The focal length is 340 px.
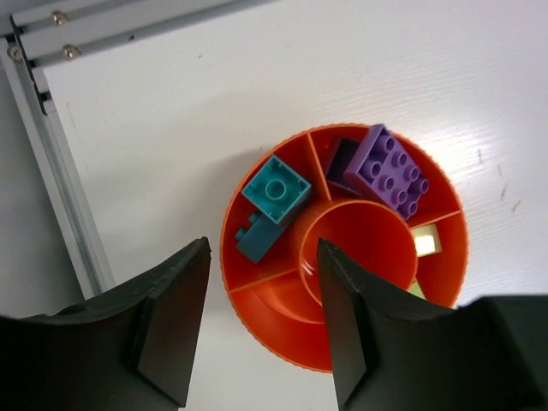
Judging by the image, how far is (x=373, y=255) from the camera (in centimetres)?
21.0

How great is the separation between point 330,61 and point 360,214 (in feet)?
0.52

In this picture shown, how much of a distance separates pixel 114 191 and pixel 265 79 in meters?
0.16

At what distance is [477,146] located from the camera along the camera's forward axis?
0.970ft

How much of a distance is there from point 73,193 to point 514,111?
0.40 metres

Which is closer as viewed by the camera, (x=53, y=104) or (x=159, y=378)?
(x=159, y=378)

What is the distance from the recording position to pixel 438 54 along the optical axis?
0.29m

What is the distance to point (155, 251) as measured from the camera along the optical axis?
0.939ft

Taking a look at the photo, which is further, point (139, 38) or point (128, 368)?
point (139, 38)

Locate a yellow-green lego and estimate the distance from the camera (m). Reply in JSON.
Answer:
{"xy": [425, 243], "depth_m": 0.219}

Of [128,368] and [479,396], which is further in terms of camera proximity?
[128,368]

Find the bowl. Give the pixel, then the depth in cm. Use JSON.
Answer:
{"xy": [282, 300], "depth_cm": 26.6}

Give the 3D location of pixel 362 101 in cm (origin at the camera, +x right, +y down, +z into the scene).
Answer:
(7.4, -9.0, 28.9)

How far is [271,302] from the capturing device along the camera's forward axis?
26.1cm

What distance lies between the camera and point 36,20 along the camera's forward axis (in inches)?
11.30

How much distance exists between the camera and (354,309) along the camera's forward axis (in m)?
0.08

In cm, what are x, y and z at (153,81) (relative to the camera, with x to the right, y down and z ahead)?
(-10.4, -10.4, 28.0)

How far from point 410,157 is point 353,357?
0.14m

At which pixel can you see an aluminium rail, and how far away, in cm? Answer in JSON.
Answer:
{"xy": [51, 171], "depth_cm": 29.7}

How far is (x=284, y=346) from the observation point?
0.21 metres
